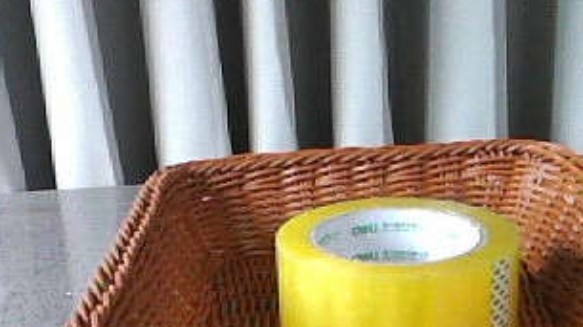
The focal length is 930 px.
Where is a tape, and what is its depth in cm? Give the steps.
Position in the image: (398, 291)
Edges: (280, 289), (517, 289)
Span in the image = 517 - 280 = 237 px
Real span ≈ 10.4 cm
Depth = focal length × real span / span in the image = 930 × 10.4 / 237 = 40.8 cm
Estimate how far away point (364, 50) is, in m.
0.759
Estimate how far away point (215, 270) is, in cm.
53.9
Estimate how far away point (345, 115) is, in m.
0.782
